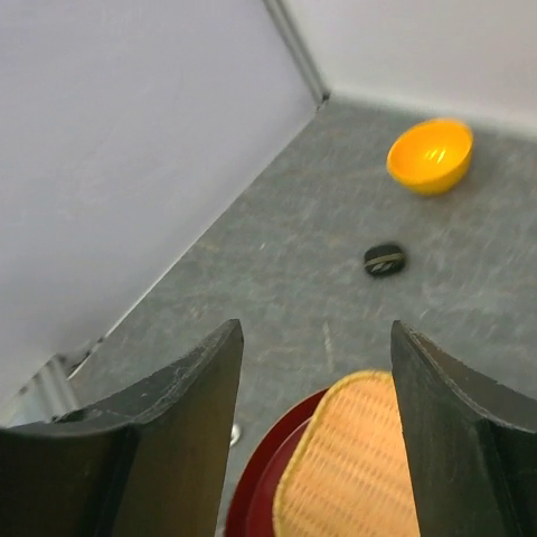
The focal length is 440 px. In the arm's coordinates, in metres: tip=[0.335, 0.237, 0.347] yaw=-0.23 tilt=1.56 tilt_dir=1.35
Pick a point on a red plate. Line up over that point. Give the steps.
Red plate: at (251, 506)
Where the gripper would land: (469, 511)
Gap right in the image ≈ -0.223 m
Gap up in the image ≈ 0.022 m
Image right, in the arm's axes = (cos(yaw), sin(yaw)) = (cos(-0.23), sin(-0.23)) = (0.974, -0.228)
Image up, in the arm's axes = (-sin(yaw), cos(yaw)) = (0.228, 0.974)
Move = gap right × image right + gap up × image up = -0.223 × (0.974, -0.228) + 0.022 × (0.228, 0.974) = (-0.212, 0.072) m
Goal = tip + move = (0.335, 0.237) + (-0.212, 0.072) = (0.123, 0.309) m
Distance to move = √((-0.212)² + 0.072²) = 0.224 m
Already lined up (within 0.02 m)? 0.224 ≥ 0.02, so no
